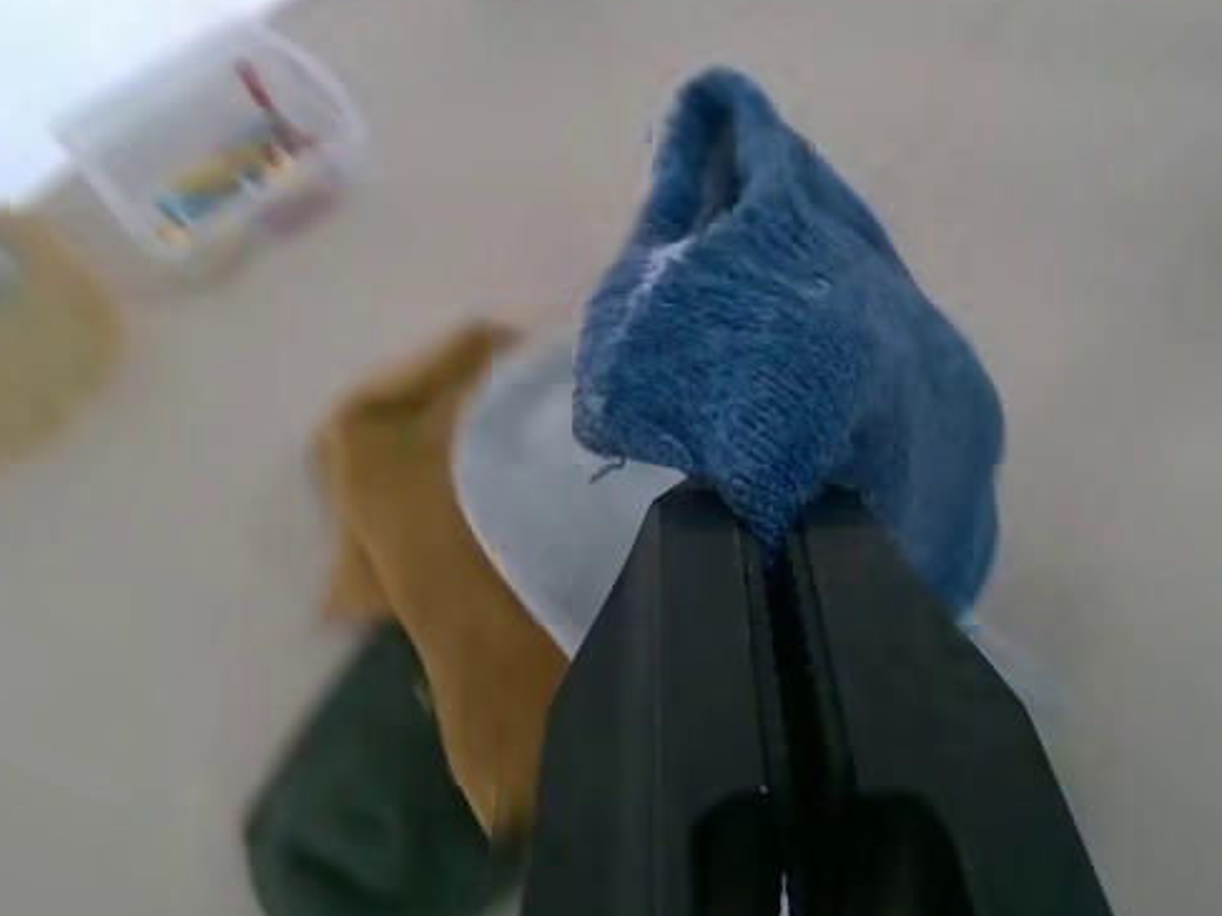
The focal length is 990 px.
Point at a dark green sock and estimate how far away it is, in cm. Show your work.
Pixel: (370, 857)
Edge pixels: (250, 864), (444, 765)
Span in pixels = √((444 - 250)² + (864 - 765)²) = 218 px
Real span ≈ 5.1 cm
Distance = focal length · real span / span in pixels = 990 · 5.1 / 218 = 23.2 cm
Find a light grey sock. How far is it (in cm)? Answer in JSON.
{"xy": [533, 498], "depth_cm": 25.7}
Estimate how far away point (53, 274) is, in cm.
37.6
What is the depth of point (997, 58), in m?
0.37
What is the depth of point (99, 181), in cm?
42.0
